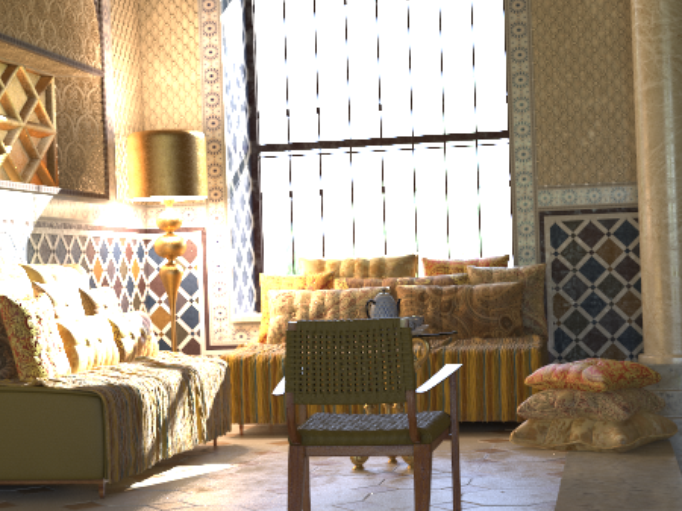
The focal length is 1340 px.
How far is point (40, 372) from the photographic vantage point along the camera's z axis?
898 centimetres

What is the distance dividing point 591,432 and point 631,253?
2.85m

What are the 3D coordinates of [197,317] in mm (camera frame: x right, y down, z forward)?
(-1435, 623, 13425)

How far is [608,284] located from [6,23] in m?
5.93

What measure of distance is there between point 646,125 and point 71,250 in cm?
512

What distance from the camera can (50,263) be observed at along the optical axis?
1116cm

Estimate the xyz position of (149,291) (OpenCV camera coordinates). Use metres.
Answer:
(-1.93, 0.37, 13.51)

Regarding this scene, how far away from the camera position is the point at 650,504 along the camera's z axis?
26.1 ft

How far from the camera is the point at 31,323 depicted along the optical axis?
906cm

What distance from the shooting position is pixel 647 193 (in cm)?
1175

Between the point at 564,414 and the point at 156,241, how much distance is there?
4.31m

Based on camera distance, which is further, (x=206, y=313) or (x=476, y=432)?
(x=206, y=313)

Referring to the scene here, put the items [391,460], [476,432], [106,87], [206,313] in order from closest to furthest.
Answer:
1. [391,460]
2. [476,432]
3. [106,87]
4. [206,313]

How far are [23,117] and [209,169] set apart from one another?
2466 mm

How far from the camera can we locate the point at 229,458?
10538 millimetres

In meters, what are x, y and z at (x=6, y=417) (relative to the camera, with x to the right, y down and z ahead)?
(-2.21, 1.07, 8.85)

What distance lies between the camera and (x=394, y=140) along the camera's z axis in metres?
14.0

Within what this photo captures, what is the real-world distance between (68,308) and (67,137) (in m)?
2.56

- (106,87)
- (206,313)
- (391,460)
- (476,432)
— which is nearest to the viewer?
(391,460)

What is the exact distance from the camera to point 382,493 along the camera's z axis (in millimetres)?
8634

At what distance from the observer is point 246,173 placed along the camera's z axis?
1409 cm

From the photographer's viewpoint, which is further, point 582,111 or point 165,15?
point 165,15

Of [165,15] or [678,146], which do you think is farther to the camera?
[165,15]
